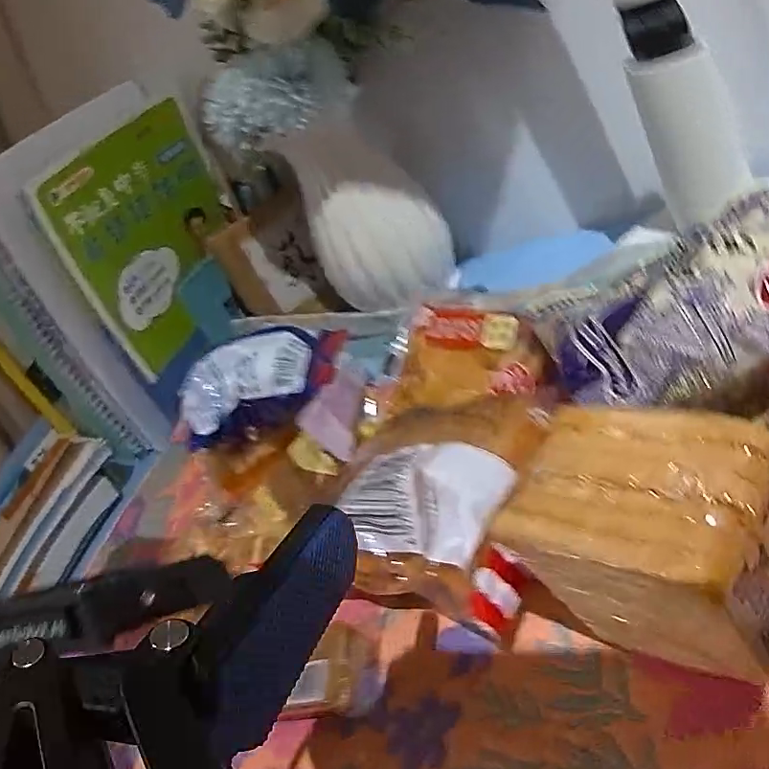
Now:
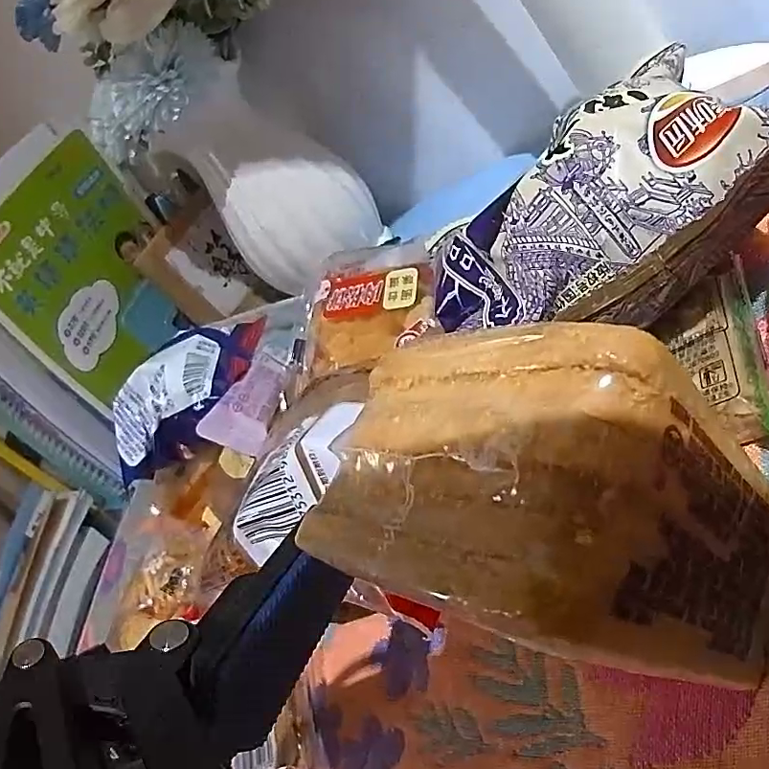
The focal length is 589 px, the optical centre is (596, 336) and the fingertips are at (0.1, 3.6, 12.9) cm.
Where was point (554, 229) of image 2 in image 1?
[675, 333]
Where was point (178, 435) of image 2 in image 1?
[251, 417]
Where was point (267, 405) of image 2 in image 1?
[352, 411]
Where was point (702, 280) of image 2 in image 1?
[766, 387]
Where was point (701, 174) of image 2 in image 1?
out of view
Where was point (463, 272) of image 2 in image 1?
[590, 348]
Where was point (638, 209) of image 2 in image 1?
[740, 333]
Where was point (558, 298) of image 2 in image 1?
[671, 386]
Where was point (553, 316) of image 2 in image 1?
[664, 398]
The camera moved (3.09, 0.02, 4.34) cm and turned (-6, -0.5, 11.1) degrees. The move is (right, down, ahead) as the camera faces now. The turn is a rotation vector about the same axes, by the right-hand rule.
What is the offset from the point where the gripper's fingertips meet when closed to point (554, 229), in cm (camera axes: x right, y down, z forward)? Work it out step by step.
Same point in image 1: (675, 333)
Lens distortion: small
Without the rotation = (675, 333) rotated by (6, 0.5, -11.1) degrees = (673, 256)
Disparity in x = 673 - 554 = 119 px
Pixels from centre = 673 - 596 = 77 px
Depth = (focal length · move right - pixels from centre · move ahead) / disparity = (589 · 3.09 - 77 · 4.34) / 119 = (1820.01 - 334.18) / 119 = 1485.83 / 119 = 12.5 cm
Right of the camera = (x - centre x) · depth / focal length = (554 - 596) · 12.5 / 589 = -0.9 cm
Down from the camera = (y - centre y) · depth / focal length = (229 - 336) · 12.5 / 589 = -2.3 cm
From the fingertips = (right, down, depth) - fingertips = (-0.9, -2.3, 12.5) - (0.1, 3.6, 12.9) = (-1.0, -5.9, -0.4) cm
Is that point where the fingertips would close? no
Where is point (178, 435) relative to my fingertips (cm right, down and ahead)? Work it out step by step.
Same point in image 1: (251, 417)
Lens distortion: too large to triangulate
Estimated depth ≈ 21.4 cm
Right of the camera ≈ -18.8 cm
Down from the camera ≈ 4.5 cm
From the fingertips = (right, down, depth) - fingertips = (-18.8, 4.5, 21.4) - (0.1, 3.6, 12.9) = (-18.9, 0.9, 8.5) cm
Is that point where the fingertips would close? no
